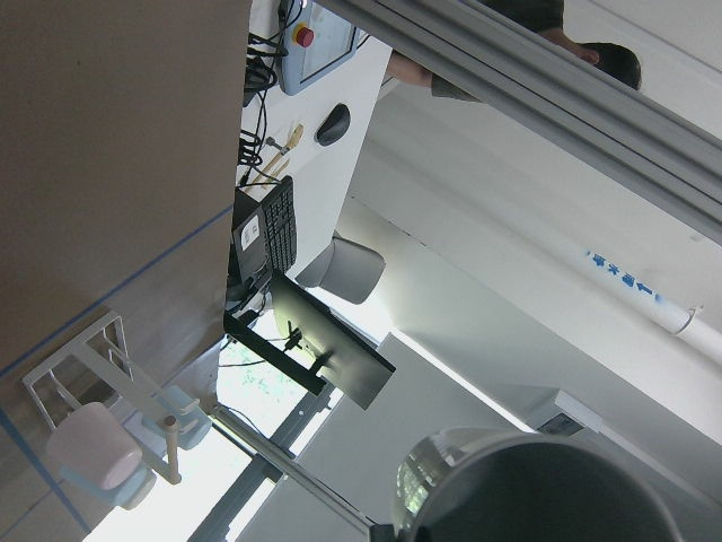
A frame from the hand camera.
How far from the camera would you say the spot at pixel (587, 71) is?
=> 40.8 centimetres.
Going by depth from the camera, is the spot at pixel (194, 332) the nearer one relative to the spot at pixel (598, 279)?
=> Yes.
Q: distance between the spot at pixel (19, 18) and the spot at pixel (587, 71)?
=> 41.5 centimetres.
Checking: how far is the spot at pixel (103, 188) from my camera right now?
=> 53.5 centimetres.
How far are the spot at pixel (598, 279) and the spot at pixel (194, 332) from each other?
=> 197.7 centimetres.
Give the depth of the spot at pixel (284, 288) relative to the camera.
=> 107.7 centimetres.
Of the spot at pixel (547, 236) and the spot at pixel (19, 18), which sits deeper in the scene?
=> The spot at pixel (547, 236).
